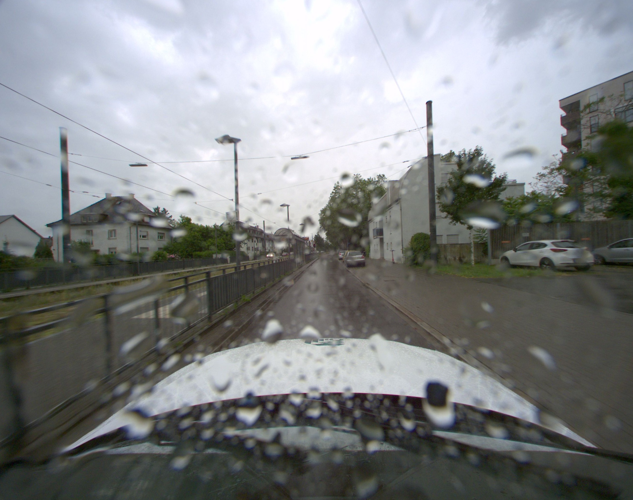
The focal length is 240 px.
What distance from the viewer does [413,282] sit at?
10.3 metres

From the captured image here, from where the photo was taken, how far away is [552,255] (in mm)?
10739

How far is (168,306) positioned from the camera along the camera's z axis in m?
3.31

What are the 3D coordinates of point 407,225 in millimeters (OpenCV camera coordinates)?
(7480, -1988, 20490)

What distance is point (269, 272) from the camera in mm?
9520

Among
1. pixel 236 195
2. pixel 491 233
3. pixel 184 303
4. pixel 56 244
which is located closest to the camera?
pixel 184 303

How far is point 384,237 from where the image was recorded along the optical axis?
27.6 m

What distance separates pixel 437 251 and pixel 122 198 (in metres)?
52.1

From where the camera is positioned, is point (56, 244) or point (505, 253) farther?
point (56, 244)

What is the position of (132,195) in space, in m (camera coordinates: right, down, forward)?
(-34.72, -9.63, 43.62)

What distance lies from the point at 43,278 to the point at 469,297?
17.9 metres

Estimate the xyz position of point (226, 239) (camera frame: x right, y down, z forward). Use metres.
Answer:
(-19.59, -1.84, 49.17)

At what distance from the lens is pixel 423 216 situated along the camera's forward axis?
67.2 feet

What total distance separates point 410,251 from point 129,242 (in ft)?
140

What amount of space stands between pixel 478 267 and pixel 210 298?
1357 centimetres

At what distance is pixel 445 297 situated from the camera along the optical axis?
23.1ft

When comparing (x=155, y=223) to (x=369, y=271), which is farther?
(x=155, y=223)

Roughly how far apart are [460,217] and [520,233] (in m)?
5.28

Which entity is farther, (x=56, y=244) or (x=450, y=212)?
(x=56, y=244)

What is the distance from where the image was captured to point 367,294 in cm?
810

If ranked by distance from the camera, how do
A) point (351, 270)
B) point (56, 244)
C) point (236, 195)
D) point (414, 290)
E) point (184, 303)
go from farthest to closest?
point (56, 244)
point (351, 270)
point (414, 290)
point (236, 195)
point (184, 303)

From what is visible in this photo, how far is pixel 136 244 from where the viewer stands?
39.2 m

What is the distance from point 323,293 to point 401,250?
14692 millimetres
